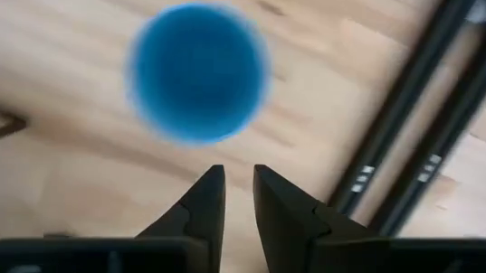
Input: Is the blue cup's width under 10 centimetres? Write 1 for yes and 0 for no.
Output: 1
